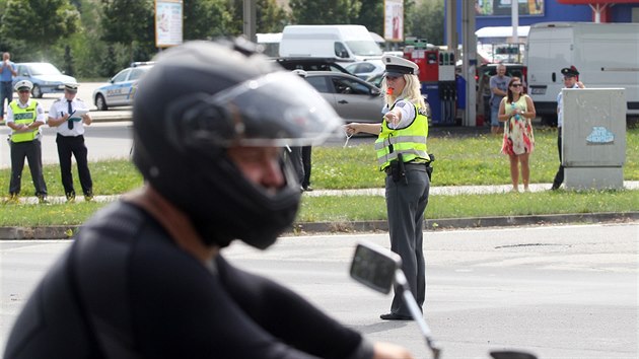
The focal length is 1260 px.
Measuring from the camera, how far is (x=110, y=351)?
217 cm

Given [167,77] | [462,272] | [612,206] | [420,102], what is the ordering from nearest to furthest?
[167,77], [420,102], [462,272], [612,206]

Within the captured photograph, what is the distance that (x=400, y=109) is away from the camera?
8977mm

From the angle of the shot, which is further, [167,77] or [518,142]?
[518,142]

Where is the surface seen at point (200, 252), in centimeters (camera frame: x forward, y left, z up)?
(230, 22, -13)

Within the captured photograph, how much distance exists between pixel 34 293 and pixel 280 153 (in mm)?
525

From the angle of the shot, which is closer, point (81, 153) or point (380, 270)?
point (380, 270)

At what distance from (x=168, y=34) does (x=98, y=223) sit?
36775mm

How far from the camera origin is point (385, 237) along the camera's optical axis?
14719 mm

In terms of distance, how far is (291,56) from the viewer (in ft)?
147

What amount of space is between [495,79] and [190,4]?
4262 centimetres

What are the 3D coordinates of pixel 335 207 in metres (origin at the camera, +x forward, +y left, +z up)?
(16.64, -0.21, -0.37)

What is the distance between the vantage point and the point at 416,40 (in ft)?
107

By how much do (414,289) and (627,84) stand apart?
2314 cm

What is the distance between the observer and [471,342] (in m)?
8.34

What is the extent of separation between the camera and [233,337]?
2.16 metres

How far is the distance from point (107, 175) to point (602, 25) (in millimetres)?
15076

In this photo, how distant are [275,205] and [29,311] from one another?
1.61 feet

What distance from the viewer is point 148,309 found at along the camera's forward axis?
2115 millimetres

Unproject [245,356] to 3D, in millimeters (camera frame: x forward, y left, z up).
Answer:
(2162, 127, -305)

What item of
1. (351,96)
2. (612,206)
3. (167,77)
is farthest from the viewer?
(351,96)

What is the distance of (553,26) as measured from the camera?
31.5 meters

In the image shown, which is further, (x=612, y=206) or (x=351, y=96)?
(x=351, y=96)
